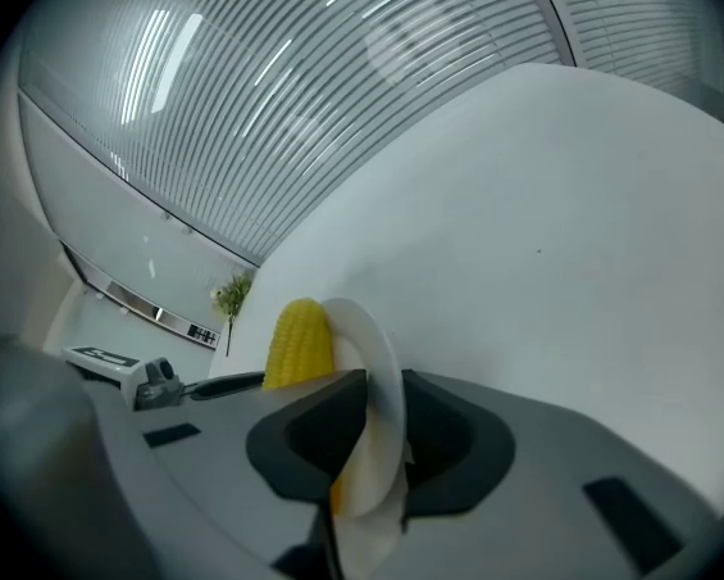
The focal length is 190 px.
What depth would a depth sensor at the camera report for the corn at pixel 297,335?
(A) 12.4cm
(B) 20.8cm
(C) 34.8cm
A
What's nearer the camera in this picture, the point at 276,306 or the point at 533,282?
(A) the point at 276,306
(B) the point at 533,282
B
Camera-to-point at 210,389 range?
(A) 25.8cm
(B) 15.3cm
B
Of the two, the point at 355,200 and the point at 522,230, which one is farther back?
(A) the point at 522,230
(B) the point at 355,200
B
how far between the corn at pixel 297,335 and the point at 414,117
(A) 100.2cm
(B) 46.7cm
B
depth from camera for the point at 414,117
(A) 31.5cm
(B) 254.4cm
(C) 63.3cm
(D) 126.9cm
A
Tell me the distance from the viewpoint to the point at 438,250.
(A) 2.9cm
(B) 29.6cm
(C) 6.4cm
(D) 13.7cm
D
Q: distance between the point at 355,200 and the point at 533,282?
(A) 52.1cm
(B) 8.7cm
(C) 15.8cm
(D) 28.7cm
D
